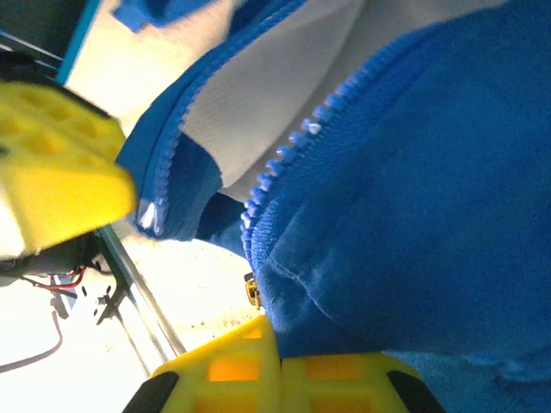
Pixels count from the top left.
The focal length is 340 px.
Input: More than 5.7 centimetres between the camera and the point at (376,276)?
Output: Yes.
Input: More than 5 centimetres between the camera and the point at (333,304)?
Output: Yes.
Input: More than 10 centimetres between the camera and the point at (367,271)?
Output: No.
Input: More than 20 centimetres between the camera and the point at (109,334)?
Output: Yes.
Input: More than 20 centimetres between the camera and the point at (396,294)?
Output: No.
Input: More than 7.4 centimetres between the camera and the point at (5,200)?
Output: Yes.
